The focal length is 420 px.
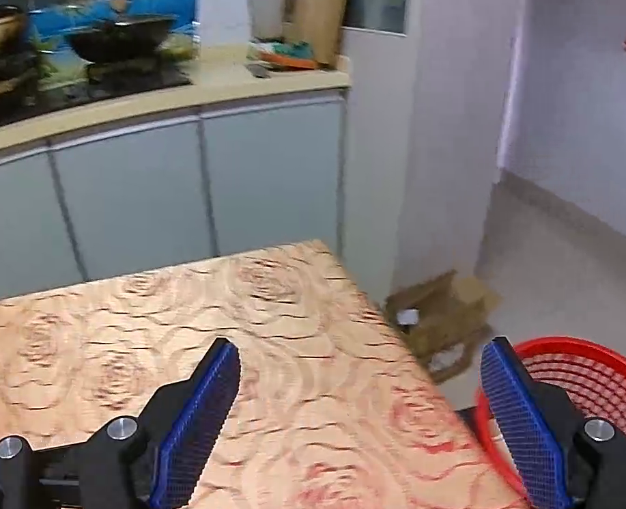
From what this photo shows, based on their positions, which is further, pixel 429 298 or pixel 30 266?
pixel 429 298

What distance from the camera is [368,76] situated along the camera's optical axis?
939 millimetres

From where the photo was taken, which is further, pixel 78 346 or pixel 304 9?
pixel 304 9

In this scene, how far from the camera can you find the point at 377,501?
0.25 meters

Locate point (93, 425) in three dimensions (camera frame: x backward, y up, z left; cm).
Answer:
(-29.4, -14.1, 18.5)

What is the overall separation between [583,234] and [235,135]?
5.882 ft

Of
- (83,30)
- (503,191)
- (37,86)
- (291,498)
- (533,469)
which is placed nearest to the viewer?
(533,469)

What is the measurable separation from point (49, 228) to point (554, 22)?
231.2 centimetres

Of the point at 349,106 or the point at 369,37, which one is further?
the point at 349,106

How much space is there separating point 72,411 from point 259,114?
0.83m

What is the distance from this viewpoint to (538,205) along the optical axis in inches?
82.58

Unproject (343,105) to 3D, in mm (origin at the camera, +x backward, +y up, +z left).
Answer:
(-1059, 391, -74)

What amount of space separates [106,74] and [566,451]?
1263 millimetres

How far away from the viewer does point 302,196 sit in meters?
1.16

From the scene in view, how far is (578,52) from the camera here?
1599 mm

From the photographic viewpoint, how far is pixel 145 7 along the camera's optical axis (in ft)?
3.79

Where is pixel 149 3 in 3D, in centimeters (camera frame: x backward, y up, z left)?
(-115.4, 82.6, 57.3)

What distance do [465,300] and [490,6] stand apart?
76.3 cm

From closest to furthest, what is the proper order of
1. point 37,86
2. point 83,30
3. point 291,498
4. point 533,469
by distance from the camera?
point 533,469, point 291,498, point 83,30, point 37,86

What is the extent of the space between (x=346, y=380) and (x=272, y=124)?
0.80m

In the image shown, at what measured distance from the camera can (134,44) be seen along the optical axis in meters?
0.93

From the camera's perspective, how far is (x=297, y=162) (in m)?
1.09

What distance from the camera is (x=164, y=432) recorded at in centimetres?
7.7
